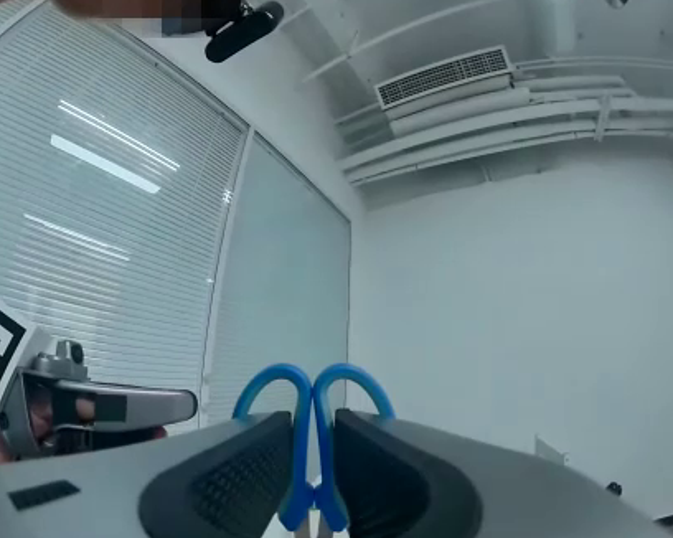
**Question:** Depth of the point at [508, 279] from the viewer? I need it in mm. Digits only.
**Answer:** 1487

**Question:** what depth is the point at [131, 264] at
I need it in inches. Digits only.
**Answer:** 24.4

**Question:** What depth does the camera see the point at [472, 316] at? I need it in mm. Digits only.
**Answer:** 1526

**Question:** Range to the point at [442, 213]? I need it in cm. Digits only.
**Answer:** 188.1

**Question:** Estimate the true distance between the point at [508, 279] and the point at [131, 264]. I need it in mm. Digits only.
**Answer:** 1956

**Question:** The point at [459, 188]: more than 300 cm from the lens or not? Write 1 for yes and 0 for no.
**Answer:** 0

